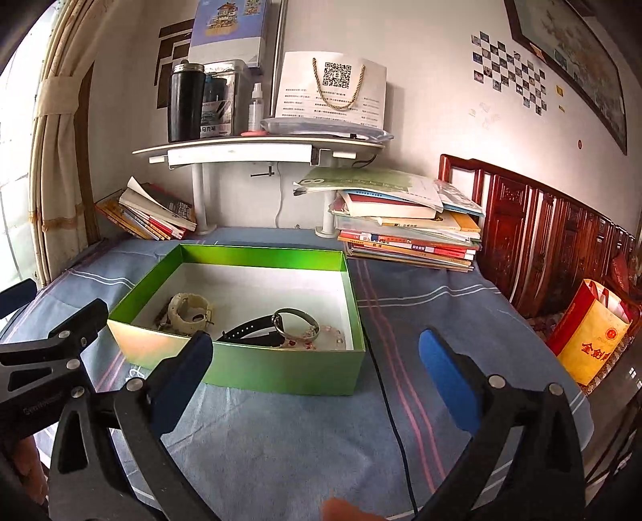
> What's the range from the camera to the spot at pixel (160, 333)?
It's roughly 19.1 cm from the lens.
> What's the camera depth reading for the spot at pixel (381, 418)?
About 20.6 cm from the camera.
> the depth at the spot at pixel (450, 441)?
Estimated at 16.9 cm.
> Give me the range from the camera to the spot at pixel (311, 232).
It's about 66.6 cm away.
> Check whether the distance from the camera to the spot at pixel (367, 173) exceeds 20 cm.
Yep.
